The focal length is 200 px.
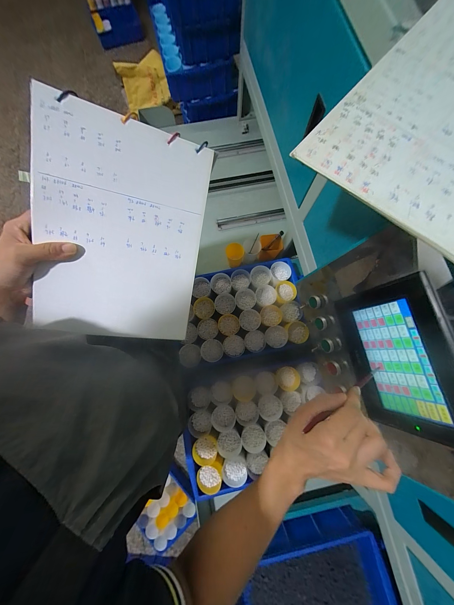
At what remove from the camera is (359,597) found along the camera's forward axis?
0.492m

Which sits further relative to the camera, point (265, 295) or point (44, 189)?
point (265, 295)

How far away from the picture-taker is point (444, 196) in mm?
187

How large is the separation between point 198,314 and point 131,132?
445mm

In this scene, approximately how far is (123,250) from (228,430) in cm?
50.7

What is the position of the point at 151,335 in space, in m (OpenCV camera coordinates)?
(-0.122, 0.053, 0.326)

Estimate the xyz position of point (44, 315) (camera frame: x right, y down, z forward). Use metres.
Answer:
(-0.248, 0.018, 0.275)

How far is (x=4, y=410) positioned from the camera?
164 millimetres

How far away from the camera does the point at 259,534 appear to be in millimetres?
240

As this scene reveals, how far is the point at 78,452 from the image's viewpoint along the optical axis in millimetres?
175

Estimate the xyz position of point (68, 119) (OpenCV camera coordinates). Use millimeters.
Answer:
(-182, -211, 233)

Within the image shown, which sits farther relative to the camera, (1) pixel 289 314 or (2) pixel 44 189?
(1) pixel 289 314

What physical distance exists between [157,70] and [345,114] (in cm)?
176.4

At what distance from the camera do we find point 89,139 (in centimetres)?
24.4

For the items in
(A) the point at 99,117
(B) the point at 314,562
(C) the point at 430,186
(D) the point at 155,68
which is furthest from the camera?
(D) the point at 155,68

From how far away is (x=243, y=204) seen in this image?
839 millimetres

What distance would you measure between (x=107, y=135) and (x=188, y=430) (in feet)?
2.057

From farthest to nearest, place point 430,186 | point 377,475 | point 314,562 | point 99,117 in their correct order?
point 314,562 → point 99,117 → point 377,475 → point 430,186

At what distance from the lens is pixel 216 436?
0.545 m

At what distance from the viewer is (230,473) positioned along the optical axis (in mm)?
518

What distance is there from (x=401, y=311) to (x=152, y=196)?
0.368 m

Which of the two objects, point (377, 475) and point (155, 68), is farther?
point (155, 68)

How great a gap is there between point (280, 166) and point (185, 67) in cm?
54.8
